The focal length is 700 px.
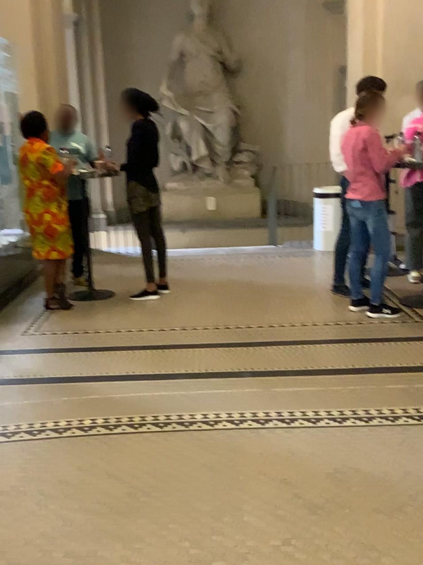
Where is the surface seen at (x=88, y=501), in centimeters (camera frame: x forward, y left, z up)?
(274, 48, -86)

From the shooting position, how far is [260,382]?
4.00 m

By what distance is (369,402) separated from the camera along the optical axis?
12.0ft

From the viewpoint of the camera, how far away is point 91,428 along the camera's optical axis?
344 centimetres

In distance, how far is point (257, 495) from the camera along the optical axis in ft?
9.09

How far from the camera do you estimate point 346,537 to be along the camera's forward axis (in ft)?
8.09

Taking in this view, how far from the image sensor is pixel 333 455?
310 cm

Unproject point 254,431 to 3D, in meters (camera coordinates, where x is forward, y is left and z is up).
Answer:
(3.36, -0.20, -0.71)

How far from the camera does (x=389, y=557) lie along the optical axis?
2.35m

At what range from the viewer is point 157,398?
150 inches

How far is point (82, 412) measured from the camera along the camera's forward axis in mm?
3643

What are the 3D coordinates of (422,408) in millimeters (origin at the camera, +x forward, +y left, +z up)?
(3534, -1045, -625)
